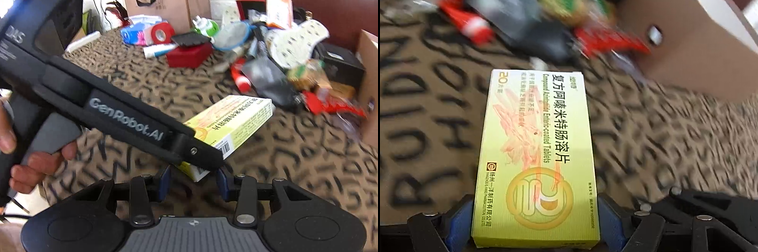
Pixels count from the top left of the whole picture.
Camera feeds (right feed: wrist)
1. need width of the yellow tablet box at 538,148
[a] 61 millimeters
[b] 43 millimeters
[a]
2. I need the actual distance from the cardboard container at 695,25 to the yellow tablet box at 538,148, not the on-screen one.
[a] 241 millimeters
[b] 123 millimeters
[a]
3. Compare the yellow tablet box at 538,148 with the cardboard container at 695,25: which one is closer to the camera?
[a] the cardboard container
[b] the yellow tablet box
[b]
